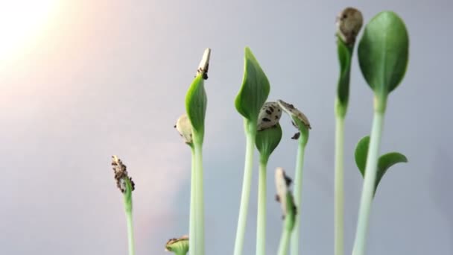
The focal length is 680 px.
Q: What's the actual width across the green sprout at (381, 160), in mm? Format: JSON
A: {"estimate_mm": 18}
Q: depth from camera for the small emerging sprout at (283, 190)
Use mm. Format: JSON
A: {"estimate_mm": 172}
Q: Hey, how wide's the green leaf at (384, 52), in mm? Format: JSON
A: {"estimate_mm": 15}
Q: Estimate depth: the green leaf at (384, 52). Use mm. Format: JSON
A: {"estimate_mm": 197}
Q: The green leaf at (384, 52): how long, in mm? Format: JSON
A: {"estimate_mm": 25}
